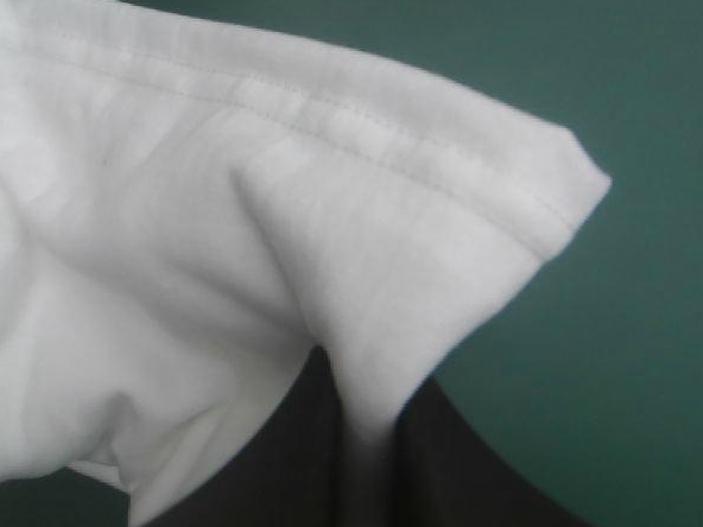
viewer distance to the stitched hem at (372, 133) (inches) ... 5.5
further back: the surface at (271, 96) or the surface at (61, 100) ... surface at (61, 100)
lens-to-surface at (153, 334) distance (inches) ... 6.9
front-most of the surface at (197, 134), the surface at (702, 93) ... surface at (197, 134)
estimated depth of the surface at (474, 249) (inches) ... 4.9
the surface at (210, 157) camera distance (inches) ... 6.2
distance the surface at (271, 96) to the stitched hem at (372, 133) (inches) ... 1.3
